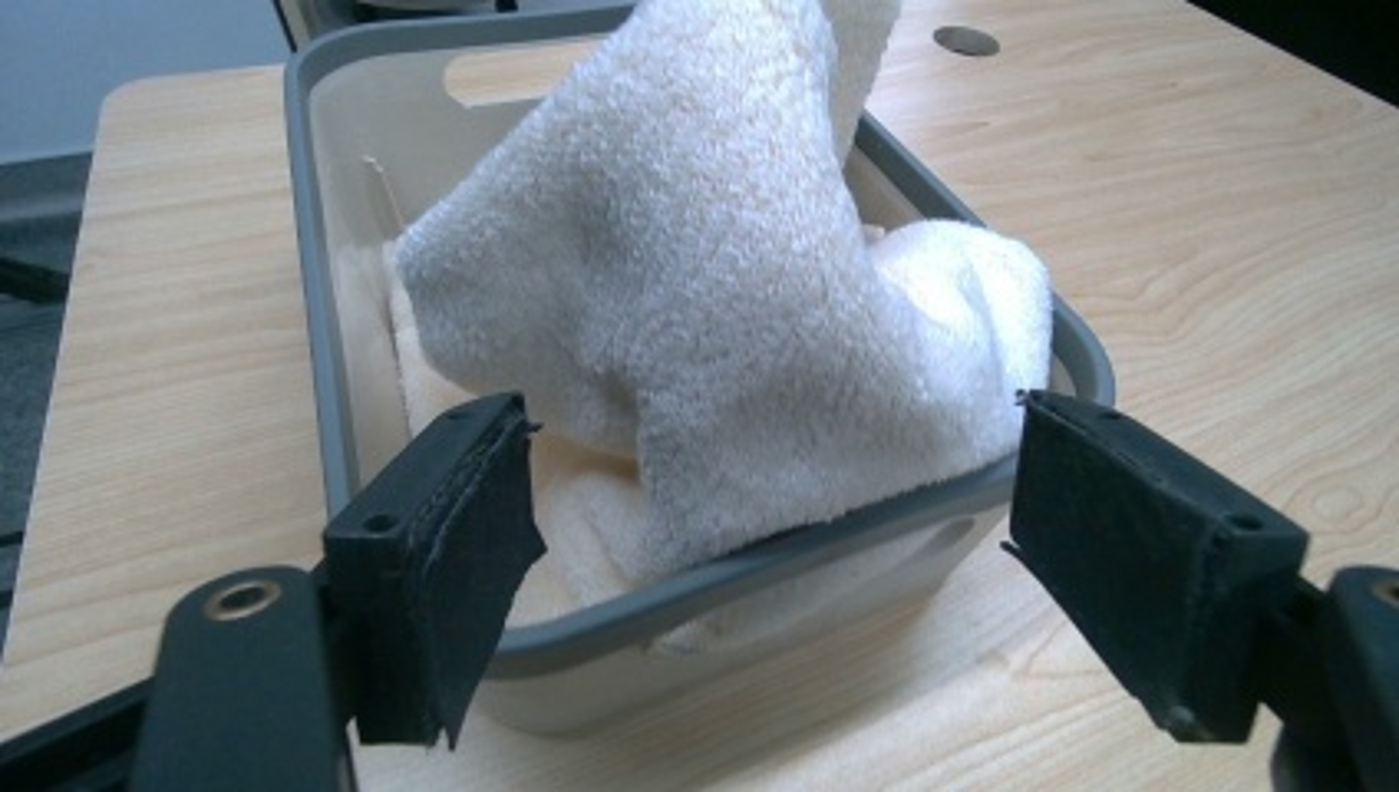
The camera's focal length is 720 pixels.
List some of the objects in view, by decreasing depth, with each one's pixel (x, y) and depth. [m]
- white plastic basket: [381, 120]; 0.302 m
- white towel: [678, 275]; 0.118 m

